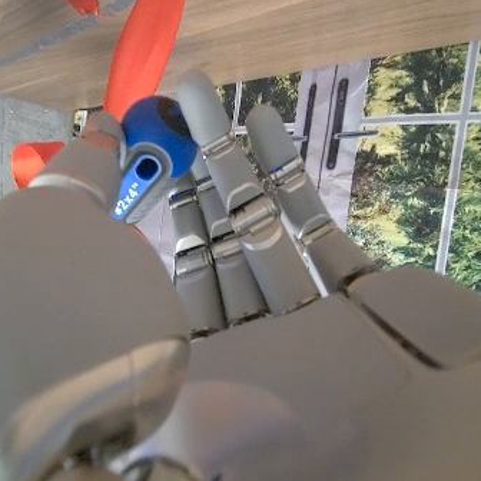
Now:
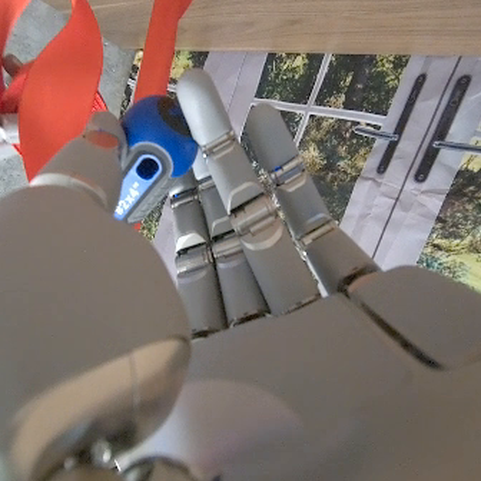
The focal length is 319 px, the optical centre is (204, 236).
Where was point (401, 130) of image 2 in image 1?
[308, 132]
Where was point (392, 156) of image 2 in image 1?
[307, 154]
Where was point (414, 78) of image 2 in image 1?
[308, 88]
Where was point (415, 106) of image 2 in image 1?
[314, 110]
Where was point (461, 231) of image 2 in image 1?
[371, 199]
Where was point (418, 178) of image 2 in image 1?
[329, 166]
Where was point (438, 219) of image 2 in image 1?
[352, 195]
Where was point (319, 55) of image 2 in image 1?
[232, 84]
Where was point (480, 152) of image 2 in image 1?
[368, 135]
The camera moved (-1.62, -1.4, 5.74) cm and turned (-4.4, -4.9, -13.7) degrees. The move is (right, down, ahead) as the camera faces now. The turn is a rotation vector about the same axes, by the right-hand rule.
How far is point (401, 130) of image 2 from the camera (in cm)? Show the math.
In image 1: (308, 132)
Lens distortion: small, but non-square pixels can throw off triangulation
Estimated depth ≈ 41.6 cm
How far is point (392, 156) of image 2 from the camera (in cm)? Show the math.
In image 1: (307, 154)
Lens distortion: small, but non-square pixels can throw off triangulation
Estimated depth ≈ 41.9 cm
